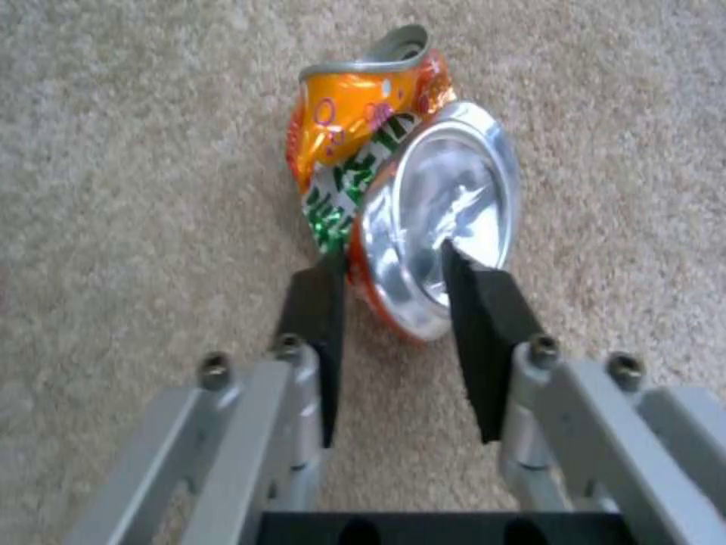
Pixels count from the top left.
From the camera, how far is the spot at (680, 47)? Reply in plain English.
From where the picture was taken, the spot at (680, 47) is about 22.0 cm away.
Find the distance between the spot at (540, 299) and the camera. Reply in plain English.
The camera depth at the spot at (540, 299) is 16.6 cm.
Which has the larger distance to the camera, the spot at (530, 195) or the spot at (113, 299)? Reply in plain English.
As for the spot at (530, 195) and the spot at (113, 299), the farther away is the spot at (530, 195).
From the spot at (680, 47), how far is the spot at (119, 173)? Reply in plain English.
The estimated distance from the spot at (119, 173) to the spot at (680, 47) is 31.3 cm.
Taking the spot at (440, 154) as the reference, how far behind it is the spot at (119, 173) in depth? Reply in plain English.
Seen from the camera, the spot at (119, 173) lies further off than the spot at (440, 154) by about 3.0 cm.
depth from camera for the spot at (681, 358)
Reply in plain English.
The range from the camera to the spot at (681, 358) is 16.5 cm.
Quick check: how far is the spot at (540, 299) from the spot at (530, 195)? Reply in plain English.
Straight-line distance, the spot at (540, 299) to the spot at (530, 195): 4.0 cm.
